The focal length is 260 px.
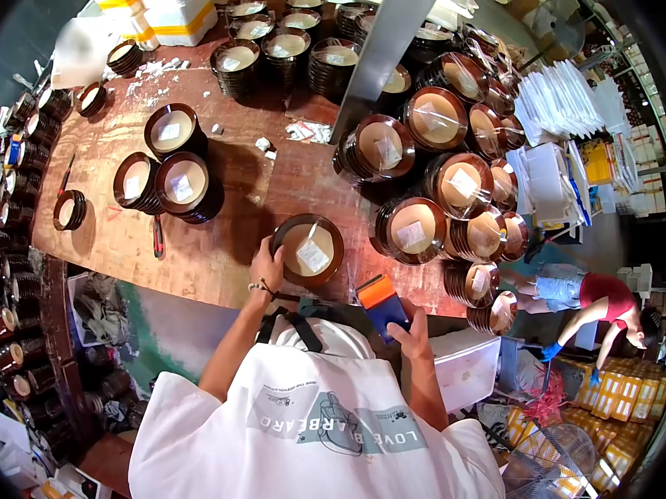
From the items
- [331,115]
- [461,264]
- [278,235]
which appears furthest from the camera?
[331,115]

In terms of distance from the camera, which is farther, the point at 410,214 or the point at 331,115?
the point at 331,115

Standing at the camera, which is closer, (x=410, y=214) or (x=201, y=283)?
(x=410, y=214)

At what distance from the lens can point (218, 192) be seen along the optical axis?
72.9cm

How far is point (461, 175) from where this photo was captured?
562 millimetres

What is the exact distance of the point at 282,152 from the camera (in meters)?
0.778

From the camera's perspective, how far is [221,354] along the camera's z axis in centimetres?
42.8

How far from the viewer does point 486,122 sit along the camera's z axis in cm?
56.9

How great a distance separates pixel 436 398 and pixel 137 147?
1222 millimetres

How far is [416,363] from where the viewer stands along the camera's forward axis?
0.430m

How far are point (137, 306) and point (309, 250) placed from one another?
4.933 feet

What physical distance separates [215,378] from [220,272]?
0.448 m

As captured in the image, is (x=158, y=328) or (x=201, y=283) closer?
(x=201, y=283)

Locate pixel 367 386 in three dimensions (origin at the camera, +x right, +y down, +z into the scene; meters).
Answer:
(0.057, 0.220, 0.366)

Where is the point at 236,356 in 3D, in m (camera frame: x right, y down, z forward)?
(-0.187, 0.208, 0.440)

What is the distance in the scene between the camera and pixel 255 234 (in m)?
0.781

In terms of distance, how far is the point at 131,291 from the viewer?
134.2 centimetres

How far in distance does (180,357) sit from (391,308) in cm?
164.4

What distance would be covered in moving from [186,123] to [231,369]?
663mm

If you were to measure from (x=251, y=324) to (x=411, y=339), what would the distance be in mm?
308

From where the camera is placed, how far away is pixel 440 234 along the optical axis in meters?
0.595

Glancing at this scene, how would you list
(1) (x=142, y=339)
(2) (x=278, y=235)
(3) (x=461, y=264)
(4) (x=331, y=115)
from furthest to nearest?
1. (1) (x=142, y=339)
2. (4) (x=331, y=115)
3. (3) (x=461, y=264)
4. (2) (x=278, y=235)

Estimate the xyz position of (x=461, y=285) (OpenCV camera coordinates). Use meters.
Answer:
(0.412, 0.113, 0.742)
